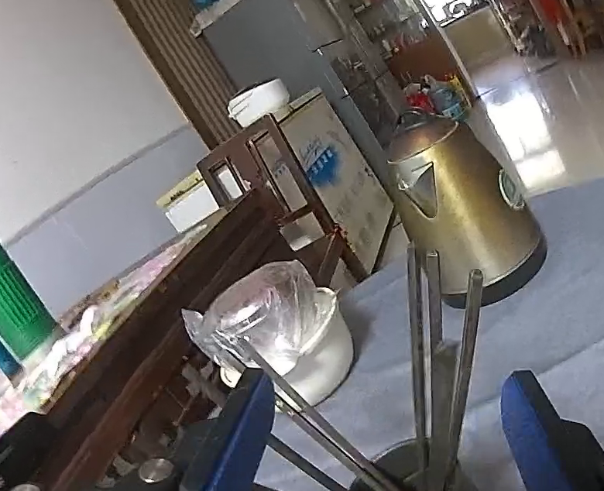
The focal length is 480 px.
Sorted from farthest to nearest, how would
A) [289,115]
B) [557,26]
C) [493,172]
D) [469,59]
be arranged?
[469,59], [557,26], [289,115], [493,172]

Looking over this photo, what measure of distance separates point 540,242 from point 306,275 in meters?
0.29

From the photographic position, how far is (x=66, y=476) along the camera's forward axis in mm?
505

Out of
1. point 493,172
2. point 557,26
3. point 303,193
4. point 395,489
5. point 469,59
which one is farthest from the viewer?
point 469,59

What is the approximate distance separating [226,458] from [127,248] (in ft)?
6.58

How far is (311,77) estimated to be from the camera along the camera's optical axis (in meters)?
2.83

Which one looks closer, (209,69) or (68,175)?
(68,175)

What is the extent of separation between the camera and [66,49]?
6.544 ft

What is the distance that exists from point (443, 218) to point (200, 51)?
2.83m

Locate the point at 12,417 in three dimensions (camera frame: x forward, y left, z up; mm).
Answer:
(624, 475, -265)

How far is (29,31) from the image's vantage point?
182.3 cm

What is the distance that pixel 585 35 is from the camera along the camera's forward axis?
3.32 meters

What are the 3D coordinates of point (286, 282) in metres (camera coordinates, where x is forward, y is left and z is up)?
(0.558, 0.019, -0.043)

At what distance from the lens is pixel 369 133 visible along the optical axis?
9.343ft

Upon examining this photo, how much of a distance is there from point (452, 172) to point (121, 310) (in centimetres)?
55.7

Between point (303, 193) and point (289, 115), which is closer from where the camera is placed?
point (303, 193)

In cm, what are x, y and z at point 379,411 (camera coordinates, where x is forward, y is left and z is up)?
(48.7, -7.9, -17.9)

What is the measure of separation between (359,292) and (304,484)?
0.37 metres

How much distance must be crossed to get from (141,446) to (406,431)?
0.40m

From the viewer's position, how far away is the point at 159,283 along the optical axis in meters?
0.75

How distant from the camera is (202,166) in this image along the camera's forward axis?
1.80 m

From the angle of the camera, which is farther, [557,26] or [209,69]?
[557,26]

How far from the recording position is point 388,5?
4.12m
